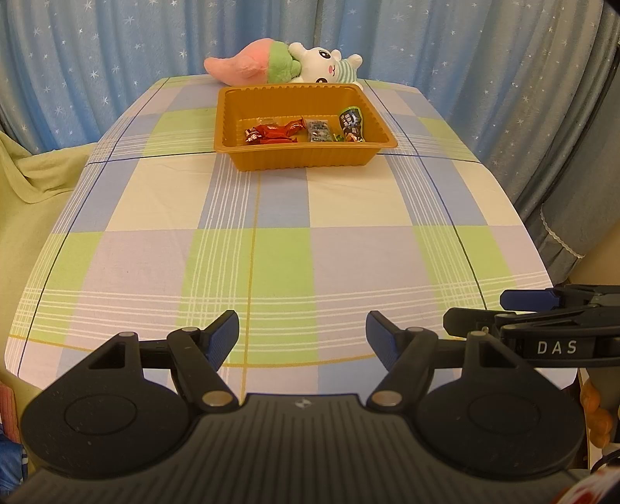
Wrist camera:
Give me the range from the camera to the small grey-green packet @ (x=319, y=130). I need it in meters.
Roughly 0.481m
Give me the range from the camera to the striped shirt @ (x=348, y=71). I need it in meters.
Roughly 0.618m
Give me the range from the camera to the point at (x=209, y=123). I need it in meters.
Roughly 0.527m
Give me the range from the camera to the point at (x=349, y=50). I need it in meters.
Roughly 0.768m
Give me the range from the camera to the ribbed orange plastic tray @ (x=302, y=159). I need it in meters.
Roughly 0.430m
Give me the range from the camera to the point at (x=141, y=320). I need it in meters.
Roughly 0.278m
